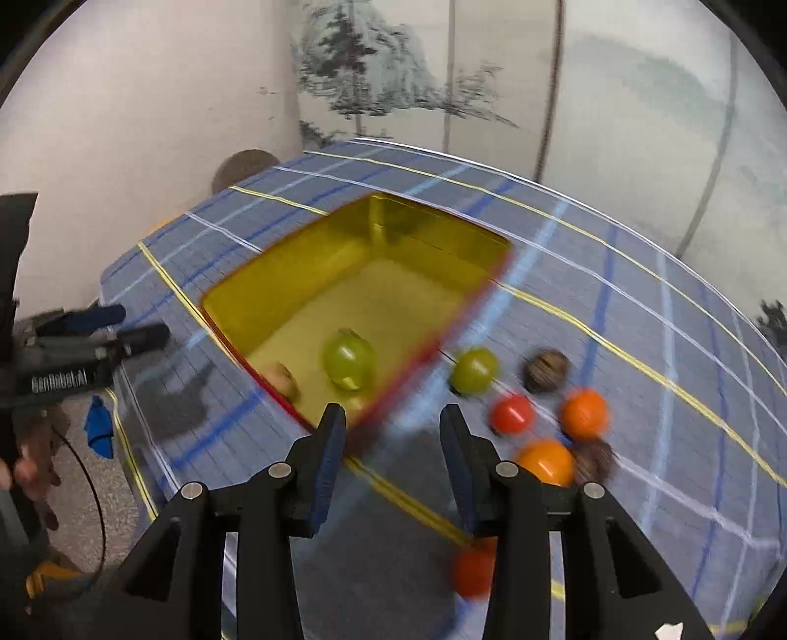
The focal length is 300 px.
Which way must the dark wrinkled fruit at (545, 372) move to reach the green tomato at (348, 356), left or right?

left

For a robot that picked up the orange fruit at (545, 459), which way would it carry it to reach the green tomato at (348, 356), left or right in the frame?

left

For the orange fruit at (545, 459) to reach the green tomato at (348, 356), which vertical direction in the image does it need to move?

up

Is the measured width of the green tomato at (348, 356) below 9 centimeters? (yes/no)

Yes

